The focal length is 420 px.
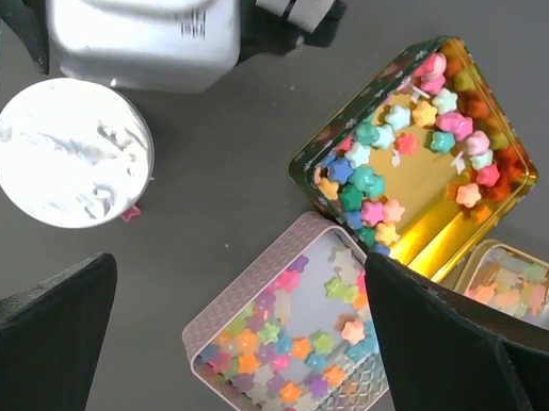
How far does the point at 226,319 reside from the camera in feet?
1.098

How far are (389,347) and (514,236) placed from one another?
42.1cm

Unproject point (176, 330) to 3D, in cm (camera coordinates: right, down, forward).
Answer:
(-8.9, 11.3, 37.2)

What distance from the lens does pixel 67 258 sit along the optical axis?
1.080 ft

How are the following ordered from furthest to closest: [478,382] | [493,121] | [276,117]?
[493,121] > [276,117] > [478,382]

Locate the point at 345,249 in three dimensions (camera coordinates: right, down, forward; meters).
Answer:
(0.067, 0.042, 0.399)

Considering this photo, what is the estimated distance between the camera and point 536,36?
1.418 feet

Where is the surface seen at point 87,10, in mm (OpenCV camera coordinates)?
(-39, -41, 84)

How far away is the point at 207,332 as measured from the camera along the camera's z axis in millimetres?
338

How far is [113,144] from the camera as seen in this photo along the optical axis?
0.226 meters

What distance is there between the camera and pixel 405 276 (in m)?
0.119

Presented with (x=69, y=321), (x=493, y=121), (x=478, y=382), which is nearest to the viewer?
(x=478, y=382)

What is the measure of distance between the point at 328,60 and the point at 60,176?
0.245 m

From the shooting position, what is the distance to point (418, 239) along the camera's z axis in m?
0.430

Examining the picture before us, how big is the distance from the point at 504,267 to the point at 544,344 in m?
0.443

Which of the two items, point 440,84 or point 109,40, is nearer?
point 109,40

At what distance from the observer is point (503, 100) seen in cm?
43.6

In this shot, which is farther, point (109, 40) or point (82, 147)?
point (82, 147)

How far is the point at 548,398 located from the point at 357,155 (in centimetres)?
31.8

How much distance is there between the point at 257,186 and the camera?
0.369 meters

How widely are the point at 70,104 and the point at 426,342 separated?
8.08 inches

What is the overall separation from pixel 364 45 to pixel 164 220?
9.15 inches

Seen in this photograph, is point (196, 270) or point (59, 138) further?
point (196, 270)
